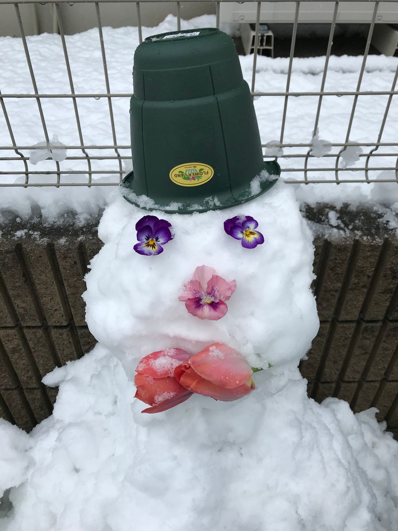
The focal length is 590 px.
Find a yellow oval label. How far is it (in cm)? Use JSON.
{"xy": [191, 174], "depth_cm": 62.3}
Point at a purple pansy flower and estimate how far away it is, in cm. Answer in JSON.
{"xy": [151, 235], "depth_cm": 61.5}
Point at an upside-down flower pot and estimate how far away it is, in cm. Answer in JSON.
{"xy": [193, 126], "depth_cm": 60.0}
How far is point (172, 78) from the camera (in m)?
0.59
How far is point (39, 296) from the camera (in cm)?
88.9
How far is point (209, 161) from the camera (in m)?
0.62
